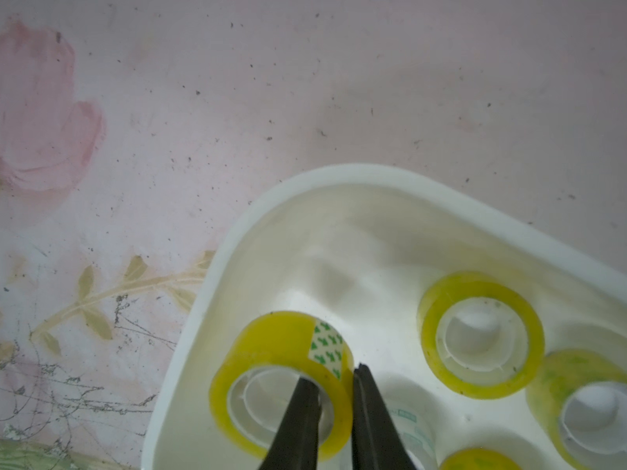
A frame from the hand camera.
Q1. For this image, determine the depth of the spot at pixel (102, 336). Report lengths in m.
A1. Roughly 0.199m from the viewpoint.

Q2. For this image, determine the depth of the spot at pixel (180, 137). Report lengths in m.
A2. Roughly 0.165m from the viewpoint.

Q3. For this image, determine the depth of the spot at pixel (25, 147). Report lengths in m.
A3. Roughly 0.203m from the viewpoint.

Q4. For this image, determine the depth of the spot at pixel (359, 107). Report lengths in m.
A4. Roughly 0.132m from the viewpoint.

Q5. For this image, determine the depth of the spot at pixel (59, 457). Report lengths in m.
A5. Roughly 0.225m from the viewpoint.

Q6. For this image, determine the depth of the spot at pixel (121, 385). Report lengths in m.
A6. Roughly 0.199m from the viewpoint.

